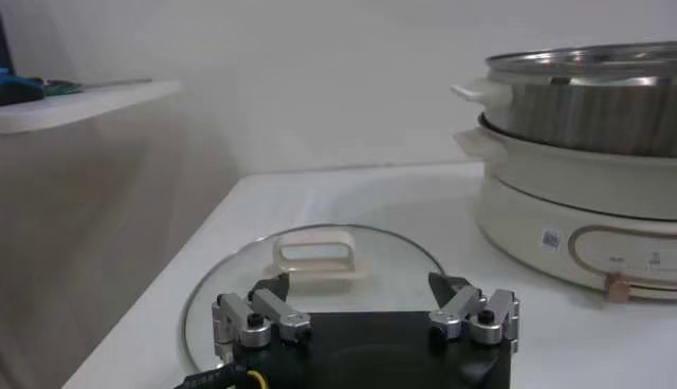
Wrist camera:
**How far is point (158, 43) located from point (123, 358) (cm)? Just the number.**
58

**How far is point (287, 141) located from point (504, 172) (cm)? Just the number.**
46

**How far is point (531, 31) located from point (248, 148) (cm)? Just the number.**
59

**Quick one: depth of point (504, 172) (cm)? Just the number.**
38

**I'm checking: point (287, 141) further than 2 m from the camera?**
Nope.

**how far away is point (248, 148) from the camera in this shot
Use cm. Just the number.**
74

